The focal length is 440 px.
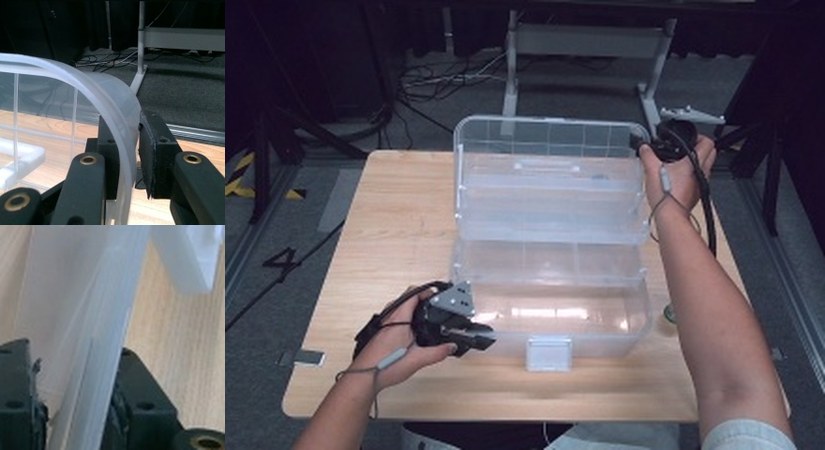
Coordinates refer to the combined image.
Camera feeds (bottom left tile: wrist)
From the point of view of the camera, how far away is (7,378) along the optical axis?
0.092 metres

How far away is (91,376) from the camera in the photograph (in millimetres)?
89

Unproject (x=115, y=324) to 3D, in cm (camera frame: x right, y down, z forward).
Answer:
(0.0, -0.3, 9.1)

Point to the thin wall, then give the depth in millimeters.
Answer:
[95,348], 91 millimeters

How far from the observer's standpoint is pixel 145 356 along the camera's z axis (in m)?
0.203

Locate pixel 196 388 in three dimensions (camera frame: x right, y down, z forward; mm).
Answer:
(36, 23, 202)

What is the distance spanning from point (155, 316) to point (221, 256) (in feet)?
0.185

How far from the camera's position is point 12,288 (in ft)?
0.651

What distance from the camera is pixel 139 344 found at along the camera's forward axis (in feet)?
0.672

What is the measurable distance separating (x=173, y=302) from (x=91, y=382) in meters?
0.139

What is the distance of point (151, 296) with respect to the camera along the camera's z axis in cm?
21.9

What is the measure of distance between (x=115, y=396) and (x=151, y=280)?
0.138m

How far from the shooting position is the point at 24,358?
10.2cm

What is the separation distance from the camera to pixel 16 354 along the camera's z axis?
0.342ft
